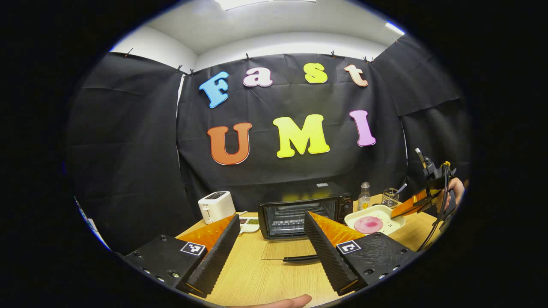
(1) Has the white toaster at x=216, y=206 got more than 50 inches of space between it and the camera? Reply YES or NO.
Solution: NO
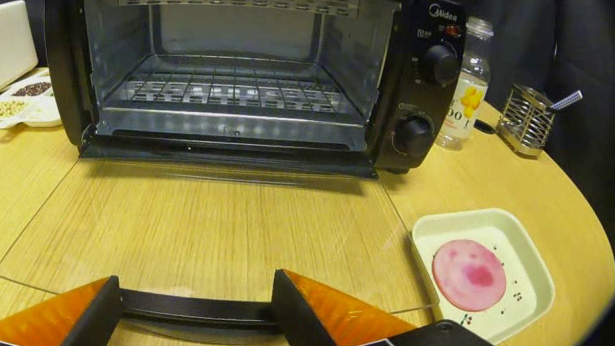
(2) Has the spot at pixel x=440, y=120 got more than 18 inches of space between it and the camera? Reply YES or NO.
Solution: NO
